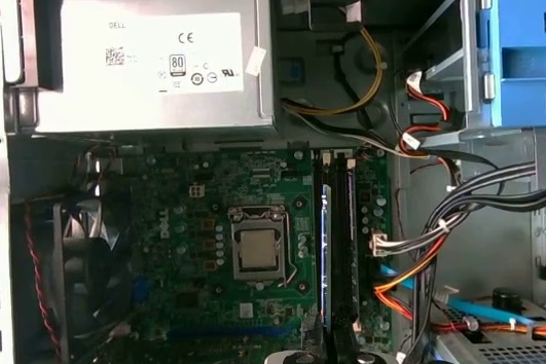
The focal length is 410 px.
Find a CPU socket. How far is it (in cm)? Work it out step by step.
Location: (258, 227)
Endpoints: (258, 207), (261, 280)
Size in the image = sqrt((261 - 258)^2 + (280 - 207)^2) = 73 px
Actual size ≈ 6.5 cm
Depth = focal length * actual size / size in the image = 410 * 6.5 / 73 = 36.5 cm
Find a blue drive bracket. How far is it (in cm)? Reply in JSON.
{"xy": [528, 35], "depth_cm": 21.2}
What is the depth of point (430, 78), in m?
0.303
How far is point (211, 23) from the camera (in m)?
0.221
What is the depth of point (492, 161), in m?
0.319
